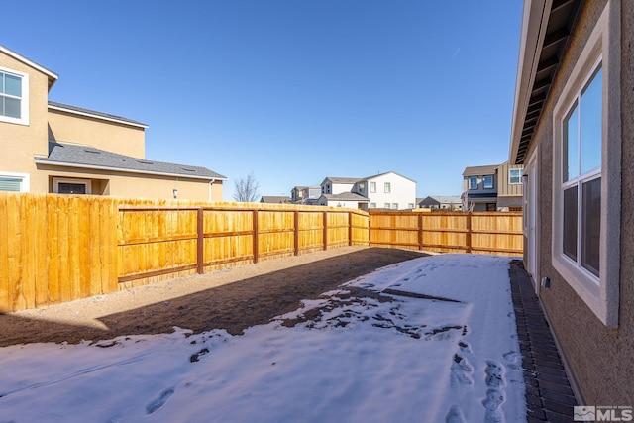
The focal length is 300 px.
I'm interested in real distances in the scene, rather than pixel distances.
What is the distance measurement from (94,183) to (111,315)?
876cm

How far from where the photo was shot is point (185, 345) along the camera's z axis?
367 cm

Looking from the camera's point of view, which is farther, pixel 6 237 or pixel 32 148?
pixel 32 148

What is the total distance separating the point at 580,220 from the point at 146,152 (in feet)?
60.8

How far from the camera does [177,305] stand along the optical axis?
5.41 metres

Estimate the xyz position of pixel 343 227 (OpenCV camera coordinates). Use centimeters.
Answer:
(125, 75, 1430)

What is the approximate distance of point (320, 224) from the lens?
12.8 meters

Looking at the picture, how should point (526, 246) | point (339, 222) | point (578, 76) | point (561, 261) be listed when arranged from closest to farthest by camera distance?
point (578, 76), point (561, 261), point (526, 246), point (339, 222)

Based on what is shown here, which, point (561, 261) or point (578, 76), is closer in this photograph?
point (578, 76)

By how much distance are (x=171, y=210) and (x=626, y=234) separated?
25.7ft

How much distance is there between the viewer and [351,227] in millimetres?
14828

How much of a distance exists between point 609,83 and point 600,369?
177 centimetres

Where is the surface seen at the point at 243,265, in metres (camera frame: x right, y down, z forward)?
(-2.27, 1.67, 9.23)

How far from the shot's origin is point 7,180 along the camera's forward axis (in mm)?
9094

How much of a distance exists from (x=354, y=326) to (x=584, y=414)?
240cm

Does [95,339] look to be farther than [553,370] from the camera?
Yes

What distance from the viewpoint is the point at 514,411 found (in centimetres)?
228

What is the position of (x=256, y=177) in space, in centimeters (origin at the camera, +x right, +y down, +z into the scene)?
(-901, -498, 4444)

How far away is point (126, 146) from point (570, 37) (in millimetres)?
17529

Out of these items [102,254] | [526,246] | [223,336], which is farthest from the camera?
[526,246]

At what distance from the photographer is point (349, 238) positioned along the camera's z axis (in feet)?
48.6

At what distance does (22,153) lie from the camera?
30.6 ft

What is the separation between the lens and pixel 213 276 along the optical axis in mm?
7824
